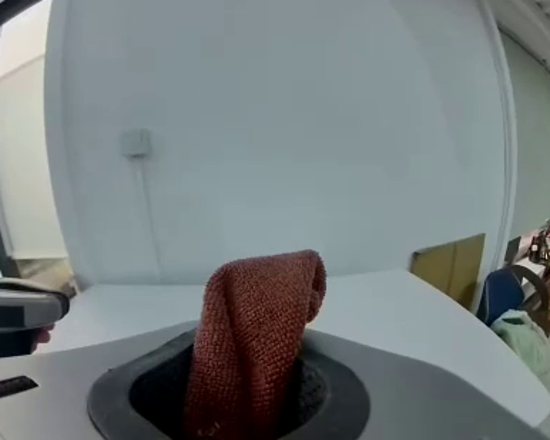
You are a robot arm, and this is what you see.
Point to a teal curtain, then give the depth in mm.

I can't tell, because I don't see any teal curtain.

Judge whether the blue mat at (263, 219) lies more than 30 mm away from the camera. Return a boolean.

I can't find the blue mat in this picture.

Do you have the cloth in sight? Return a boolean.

True

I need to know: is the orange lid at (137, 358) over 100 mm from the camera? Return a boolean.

The camera can't see the orange lid from here.

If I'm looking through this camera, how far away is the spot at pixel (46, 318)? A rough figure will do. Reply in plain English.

102 mm from the camera.

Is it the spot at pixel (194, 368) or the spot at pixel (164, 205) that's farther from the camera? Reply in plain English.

The spot at pixel (164, 205), it's more distant.

